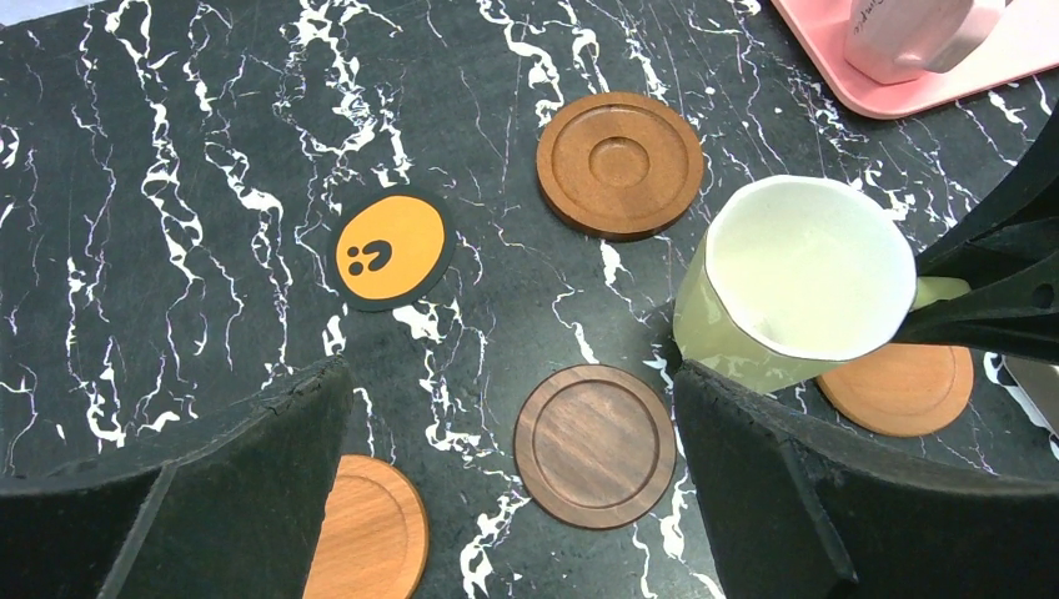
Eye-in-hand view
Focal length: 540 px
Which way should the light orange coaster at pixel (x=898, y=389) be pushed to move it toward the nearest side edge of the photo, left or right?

Right

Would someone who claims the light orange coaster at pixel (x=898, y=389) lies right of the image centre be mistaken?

No

